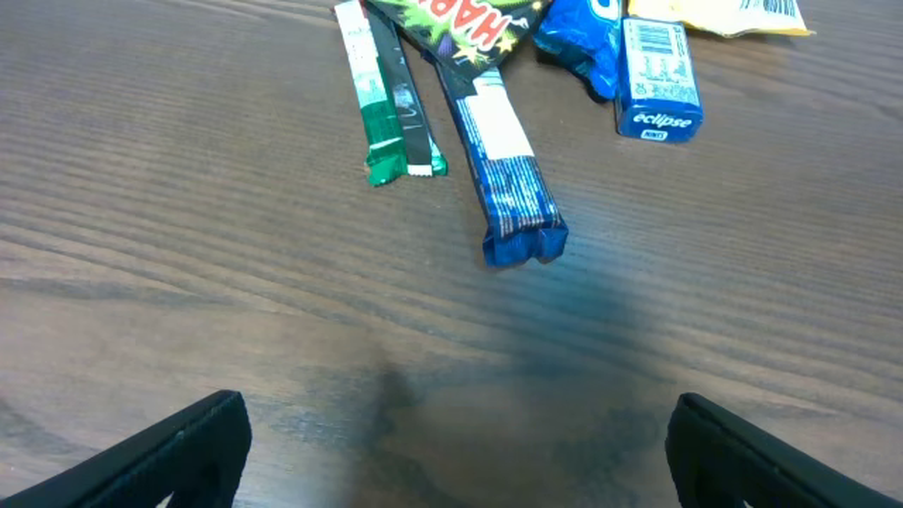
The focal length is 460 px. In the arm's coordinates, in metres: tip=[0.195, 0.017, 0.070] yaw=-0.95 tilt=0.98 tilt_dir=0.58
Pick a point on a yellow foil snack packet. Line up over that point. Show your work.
Yellow foil snack packet: at (756, 20)
Going straight down, the gripper lands at: (438, 459)
Gap right in the image: about 0.187 m
Gap up in the image: about 0.245 m
Image right, in the arm's axes = (cos(yaw), sin(yaw)) = (cos(-0.95), sin(-0.95)) = (0.582, -0.813)
Image up, in the arm's axes = (-sin(yaw), cos(yaw)) = (0.813, 0.582)
Move = gap right * image right + gap up * image up = 0.187 * (0.582, -0.813) + 0.245 * (0.813, 0.582) = (0.308, -0.009) m
Goal = tip + move = (0.195, 0.017) + (0.308, -0.009) = (0.503, 0.008) m
Distance to move = sqrt(0.308^2 + (-0.009)^2) = 0.308 m
Lined up to begin with (within 0.02 m)? 0.308 >= 0.02, so no
